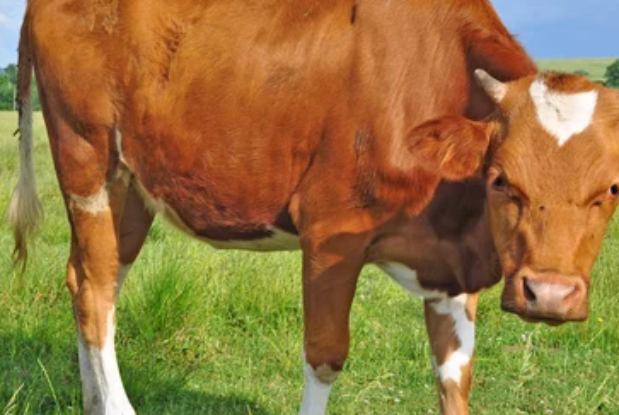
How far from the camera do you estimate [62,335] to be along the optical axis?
6.99 m

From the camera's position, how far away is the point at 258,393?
247 inches

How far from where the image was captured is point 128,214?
19.6 feet

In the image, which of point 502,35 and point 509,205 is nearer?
point 509,205

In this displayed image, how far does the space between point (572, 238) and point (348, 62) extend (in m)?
1.47

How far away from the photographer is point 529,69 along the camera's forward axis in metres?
4.41

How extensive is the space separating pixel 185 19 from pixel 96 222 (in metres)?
1.24

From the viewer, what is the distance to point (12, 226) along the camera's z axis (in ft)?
21.3

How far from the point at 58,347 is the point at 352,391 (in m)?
2.05

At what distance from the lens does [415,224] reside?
4507mm

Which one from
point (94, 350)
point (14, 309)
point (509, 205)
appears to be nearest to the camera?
point (509, 205)

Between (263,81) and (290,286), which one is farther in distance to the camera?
(290,286)

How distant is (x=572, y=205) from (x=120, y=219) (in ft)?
9.40

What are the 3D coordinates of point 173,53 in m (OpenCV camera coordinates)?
(-0.71, -0.79, 5.25)

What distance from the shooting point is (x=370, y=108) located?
4520 millimetres

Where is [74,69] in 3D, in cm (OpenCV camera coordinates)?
(-130, -76, 561)

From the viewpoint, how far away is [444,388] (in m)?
4.71

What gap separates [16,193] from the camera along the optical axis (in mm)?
6425

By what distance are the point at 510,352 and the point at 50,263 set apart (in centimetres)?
375

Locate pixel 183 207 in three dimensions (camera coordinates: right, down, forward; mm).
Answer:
(-647, 0, 5183)

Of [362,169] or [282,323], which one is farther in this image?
[282,323]

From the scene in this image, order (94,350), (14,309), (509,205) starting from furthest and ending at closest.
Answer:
(14,309) > (94,350) > (509,205)

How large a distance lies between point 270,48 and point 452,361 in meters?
1.74
